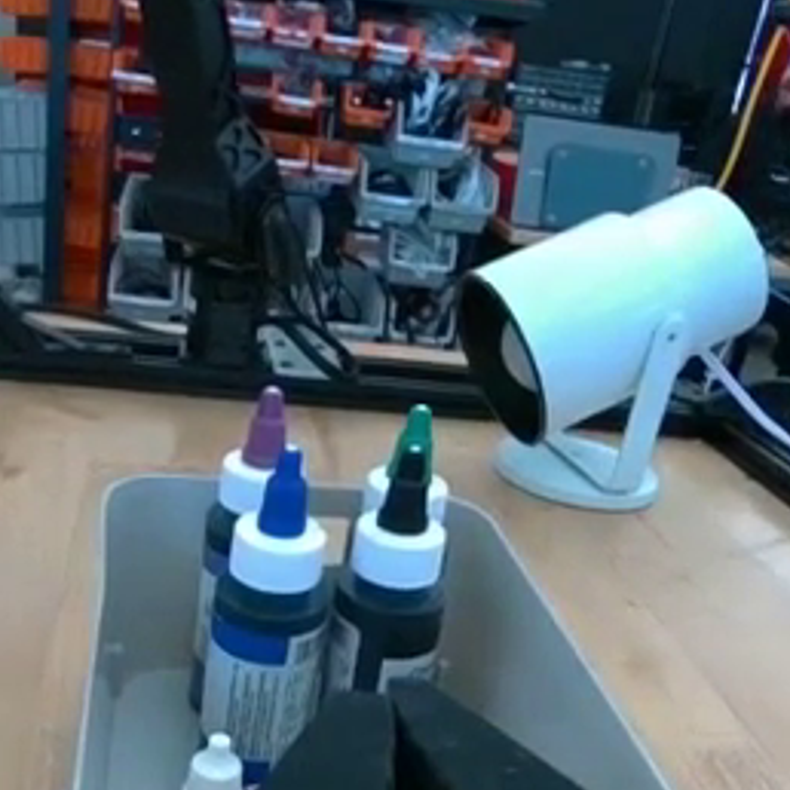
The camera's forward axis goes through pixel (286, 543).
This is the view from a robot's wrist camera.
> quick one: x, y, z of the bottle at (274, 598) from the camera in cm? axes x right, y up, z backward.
(-0.5, -1.6, -29.1)
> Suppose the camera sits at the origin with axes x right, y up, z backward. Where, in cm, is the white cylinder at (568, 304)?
(15.0, 12.9, -53.7)
